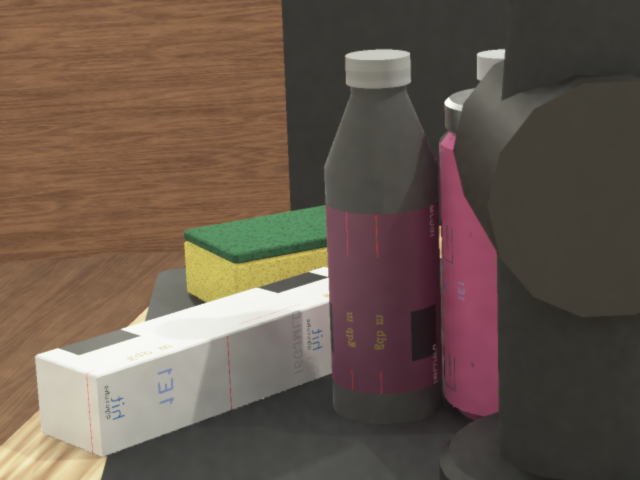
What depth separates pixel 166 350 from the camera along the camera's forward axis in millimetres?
835

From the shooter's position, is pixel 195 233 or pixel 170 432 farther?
pixel 195 233

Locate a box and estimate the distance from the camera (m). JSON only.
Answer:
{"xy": [186, 365], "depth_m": 0.840}

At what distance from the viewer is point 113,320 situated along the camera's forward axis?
3855mm

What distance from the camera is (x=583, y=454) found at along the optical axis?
2.214 feet

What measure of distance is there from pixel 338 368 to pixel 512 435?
0.171m

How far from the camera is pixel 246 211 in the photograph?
438.9 cm

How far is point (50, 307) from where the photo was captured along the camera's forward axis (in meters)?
3.966

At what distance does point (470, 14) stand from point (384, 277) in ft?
1.833

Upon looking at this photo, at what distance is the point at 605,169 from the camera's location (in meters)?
0.632

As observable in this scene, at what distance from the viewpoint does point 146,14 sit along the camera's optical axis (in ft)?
13.888

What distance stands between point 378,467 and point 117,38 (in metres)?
3.533

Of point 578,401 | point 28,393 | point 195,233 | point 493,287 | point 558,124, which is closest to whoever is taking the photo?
point 558,124

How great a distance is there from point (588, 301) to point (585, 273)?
11 millimetres

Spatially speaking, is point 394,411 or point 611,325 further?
point 394,411

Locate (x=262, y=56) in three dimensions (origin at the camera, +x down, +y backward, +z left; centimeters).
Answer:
(-44.3, -429.7, 13.9)

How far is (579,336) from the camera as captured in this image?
66.3 cm

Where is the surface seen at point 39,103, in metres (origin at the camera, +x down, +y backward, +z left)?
(-0.326, -4.251, 0.670)
